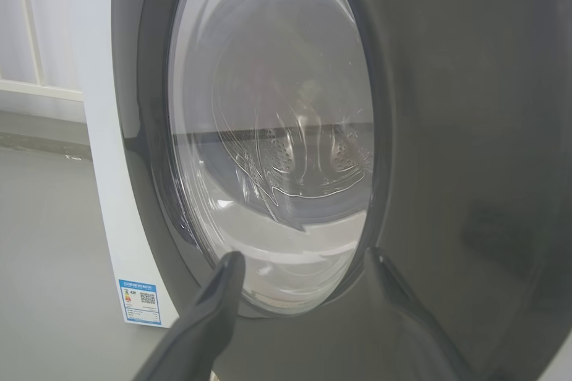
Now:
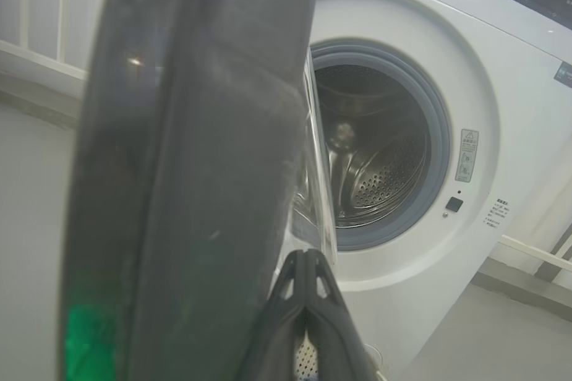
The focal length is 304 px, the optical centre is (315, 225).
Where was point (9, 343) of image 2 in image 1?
out of view
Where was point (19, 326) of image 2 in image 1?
[5, 370]
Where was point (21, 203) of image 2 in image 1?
out of view
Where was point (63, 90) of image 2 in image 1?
[9, 109]
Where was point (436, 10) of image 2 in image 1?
out of view
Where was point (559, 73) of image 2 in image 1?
out of view
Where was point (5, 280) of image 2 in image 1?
out of view
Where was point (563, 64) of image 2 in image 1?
out of view
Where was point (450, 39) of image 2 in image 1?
out of view
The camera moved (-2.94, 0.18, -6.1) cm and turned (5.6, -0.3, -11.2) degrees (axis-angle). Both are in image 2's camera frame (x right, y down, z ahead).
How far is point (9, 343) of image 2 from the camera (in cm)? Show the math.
Same point in image 1: out of view, so can't triangulate
Estimated depth ≈ 50.2 cm
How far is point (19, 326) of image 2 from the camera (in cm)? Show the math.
Same point in image 1: (5, 370)
Lens distortion: too large to triangulate
Estimated depth ≈ 53.4 cm
